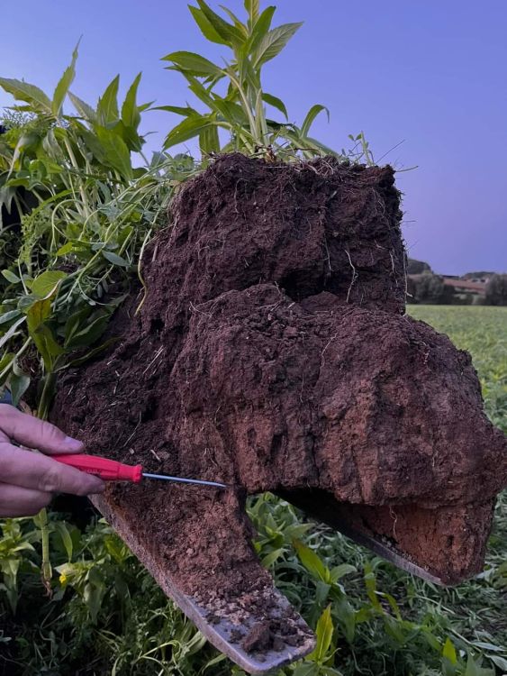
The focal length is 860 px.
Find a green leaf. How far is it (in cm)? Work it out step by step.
Position in the image: (65, 84)
Opposite edges: (54, 115), (80, 40)
Apparent size = √((80 − 54)² + (115 − 40)²) = 79 px
Physical size ≈ 6.5 cm
Depth = focal length × physical size / apparent size = 860 × 6.5 / 79 = 70.8 cm
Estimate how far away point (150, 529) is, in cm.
51.6
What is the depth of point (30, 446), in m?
0.54
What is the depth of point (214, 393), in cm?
48.1
